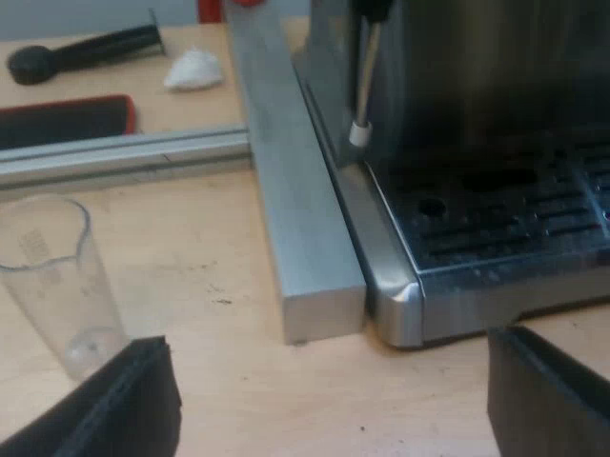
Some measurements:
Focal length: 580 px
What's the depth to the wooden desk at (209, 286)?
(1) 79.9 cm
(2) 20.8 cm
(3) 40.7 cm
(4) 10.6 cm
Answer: 3
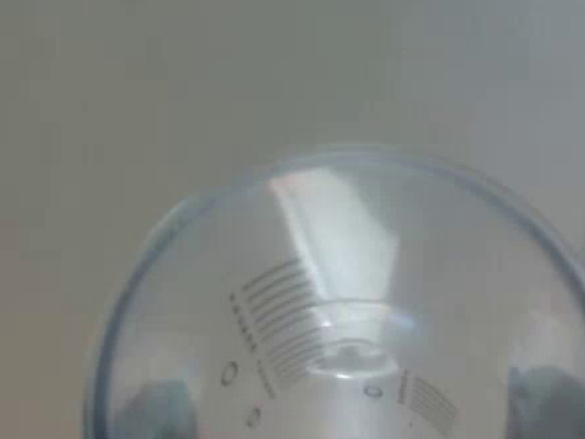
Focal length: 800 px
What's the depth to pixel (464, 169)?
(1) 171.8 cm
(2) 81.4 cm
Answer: 2
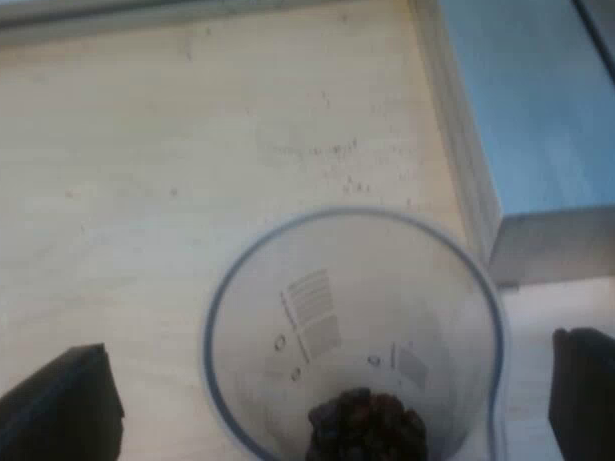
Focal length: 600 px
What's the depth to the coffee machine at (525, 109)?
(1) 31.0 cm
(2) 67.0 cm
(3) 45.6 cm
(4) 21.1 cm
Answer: 4
